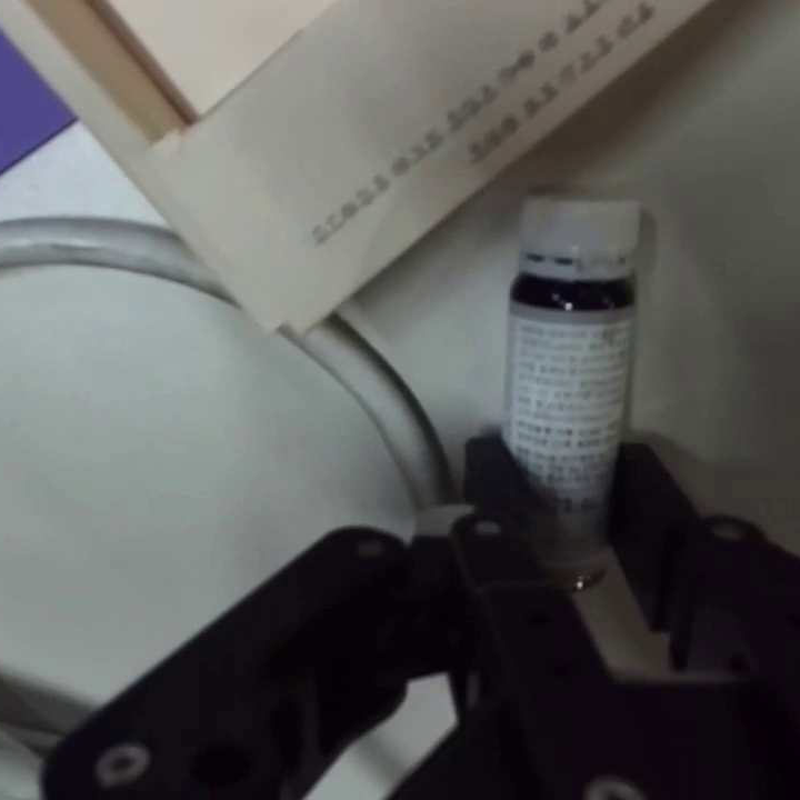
Can u tell how long the white cap is
Answer: 2.1 cm
Estimate depth: the bottle.
Answer: 14.6 cm
How wide do my fingers need to spread to hold the white cap?
Answer: 1.4 cm
How far away from the viewer does the white cap sit?
Answer: 14.4 cm
